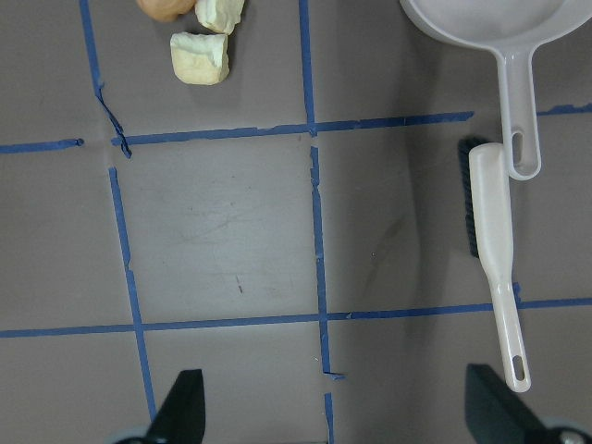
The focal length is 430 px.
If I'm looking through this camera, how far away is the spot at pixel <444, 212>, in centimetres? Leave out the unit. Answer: 51.5
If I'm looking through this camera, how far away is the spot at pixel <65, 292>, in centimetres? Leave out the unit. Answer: 54.6
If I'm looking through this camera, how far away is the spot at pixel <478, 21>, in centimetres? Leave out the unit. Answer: 46.3
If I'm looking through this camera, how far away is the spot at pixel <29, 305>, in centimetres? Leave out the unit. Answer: 55.1
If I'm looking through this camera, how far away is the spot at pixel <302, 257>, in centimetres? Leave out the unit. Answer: 53.1
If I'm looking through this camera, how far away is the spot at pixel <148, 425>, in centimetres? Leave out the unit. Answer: 59.2
